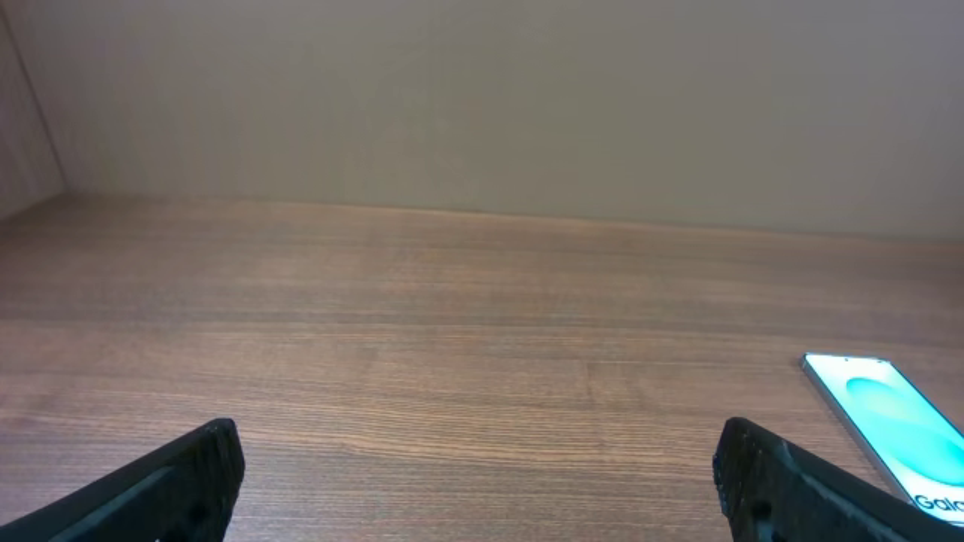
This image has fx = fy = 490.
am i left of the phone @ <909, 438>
Yes
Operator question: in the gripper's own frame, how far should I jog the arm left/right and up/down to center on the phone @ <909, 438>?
Right: 28.5 cm / down: 16.9 cm.
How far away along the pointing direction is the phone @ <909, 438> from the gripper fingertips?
Approx. 17.1 cm.
